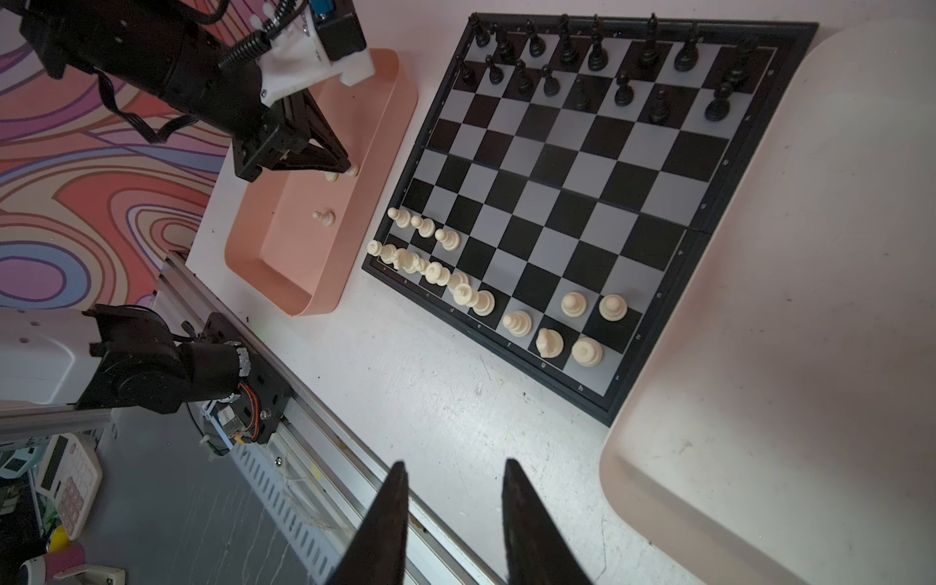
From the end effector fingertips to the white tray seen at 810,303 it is 22cm.
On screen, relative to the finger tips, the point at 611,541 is lower.
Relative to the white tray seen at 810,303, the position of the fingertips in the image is lower.
